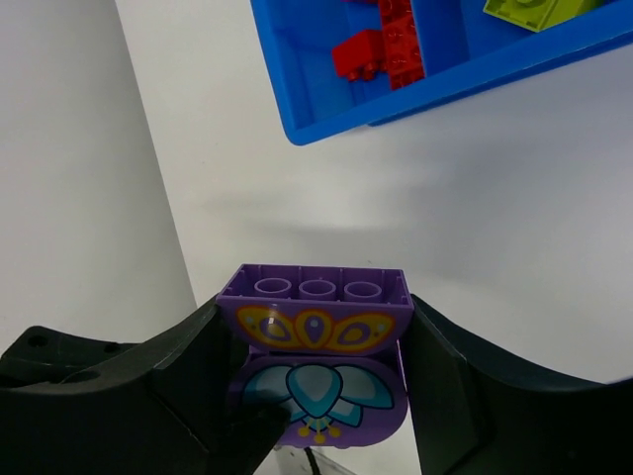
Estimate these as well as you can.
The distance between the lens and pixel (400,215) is 308 mm.
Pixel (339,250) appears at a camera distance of 366 mm.
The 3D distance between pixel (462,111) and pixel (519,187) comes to 61 mm.
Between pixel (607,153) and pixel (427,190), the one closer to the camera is pixel (607,153).
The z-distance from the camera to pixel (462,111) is 252 mm.
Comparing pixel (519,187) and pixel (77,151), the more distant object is pixel (77,151).
